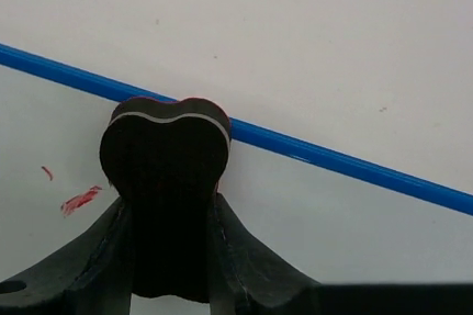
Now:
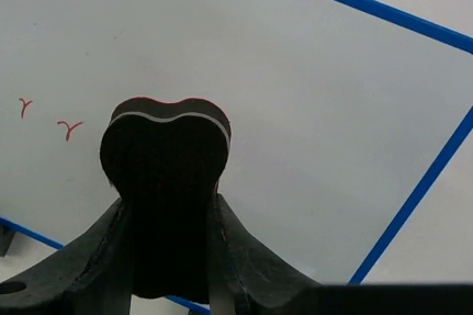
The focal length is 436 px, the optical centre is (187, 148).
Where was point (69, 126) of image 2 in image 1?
hidden
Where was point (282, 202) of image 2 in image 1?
out of view
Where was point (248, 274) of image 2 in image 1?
on the gripper
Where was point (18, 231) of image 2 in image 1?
out of view
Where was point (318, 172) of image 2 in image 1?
out of view
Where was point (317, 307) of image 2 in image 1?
on the gripper
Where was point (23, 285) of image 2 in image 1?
on the gripper
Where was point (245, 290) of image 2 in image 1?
on the gripper
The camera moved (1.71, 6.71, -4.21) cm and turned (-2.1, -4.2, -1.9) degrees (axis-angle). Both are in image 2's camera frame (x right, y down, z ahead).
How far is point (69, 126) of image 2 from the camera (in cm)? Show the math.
Match in image 1: hidden, so can't triangulate
Depth by eye ≈ 25.3 cm
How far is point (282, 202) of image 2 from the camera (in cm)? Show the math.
Match in image 1: out of view, so can't triangulate
Depth by eye ≈ 24.4 cm
